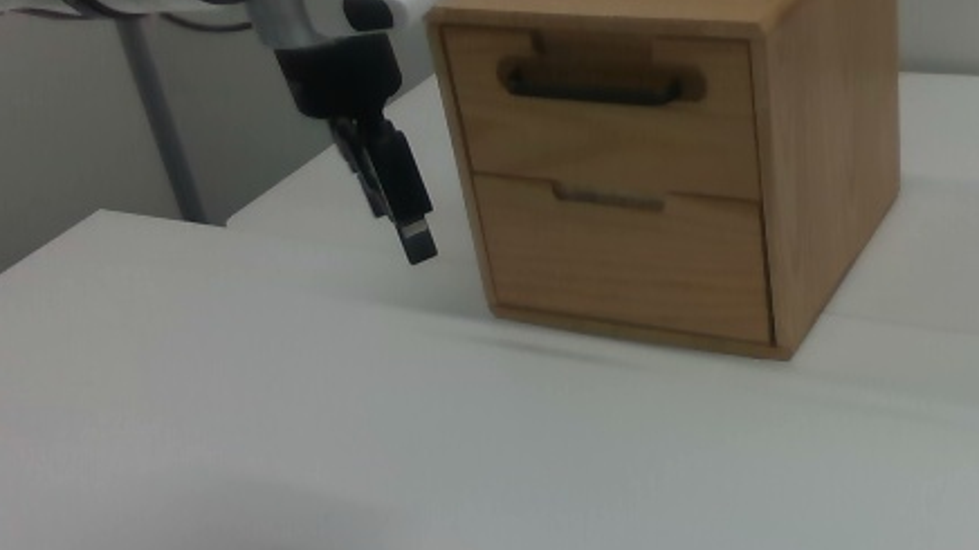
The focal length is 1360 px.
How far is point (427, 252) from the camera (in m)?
0.960
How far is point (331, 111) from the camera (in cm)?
91.0
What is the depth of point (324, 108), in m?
0.910
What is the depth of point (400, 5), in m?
0.847
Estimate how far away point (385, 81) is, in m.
0.916
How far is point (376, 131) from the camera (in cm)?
92.5
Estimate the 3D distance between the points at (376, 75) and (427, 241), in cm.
12.0
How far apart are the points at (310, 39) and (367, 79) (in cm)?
4.8
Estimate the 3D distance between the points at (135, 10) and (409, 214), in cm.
21.4
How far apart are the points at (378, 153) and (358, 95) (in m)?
0.043
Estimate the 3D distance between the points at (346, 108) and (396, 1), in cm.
9.5
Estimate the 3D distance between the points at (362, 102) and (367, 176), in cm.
5.4
